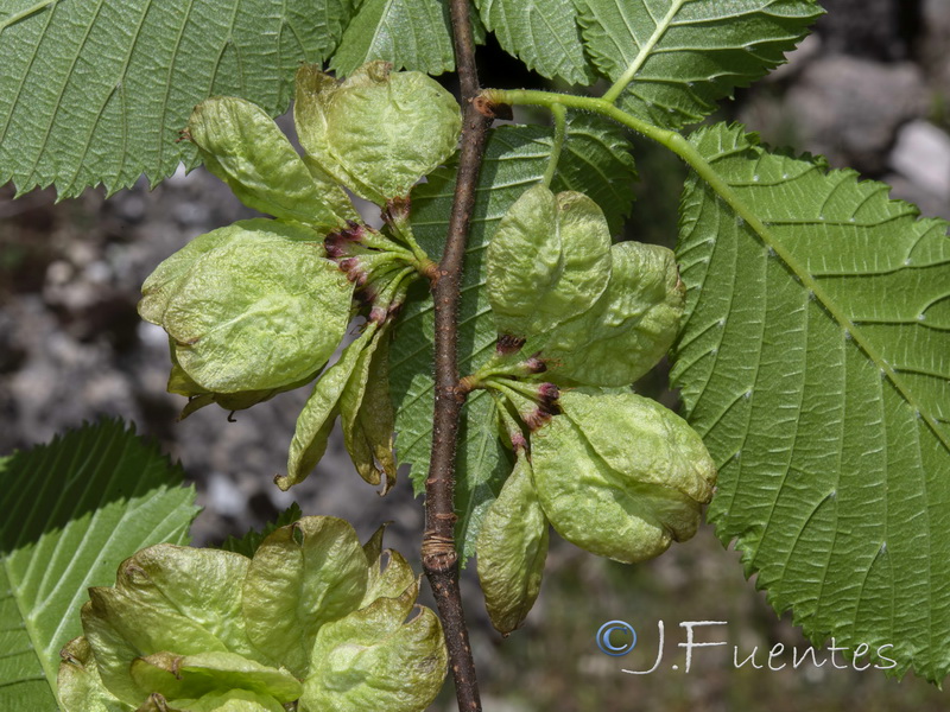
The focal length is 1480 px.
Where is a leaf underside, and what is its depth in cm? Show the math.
Position in the image: (475, 312)
Edge pixels: (422, 490), (536, 127)
Size in pixels = sqrt((536 - 422)**2 + (490 - 127)**2) = 380 px
True size ~ 4.0 cm
Distance = focal length * true size / size in pixels = 1480 * 4.0 / 380 = 15.6 cm
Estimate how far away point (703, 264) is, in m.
0.152
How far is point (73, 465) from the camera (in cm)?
17.4
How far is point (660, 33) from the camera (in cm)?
15.5
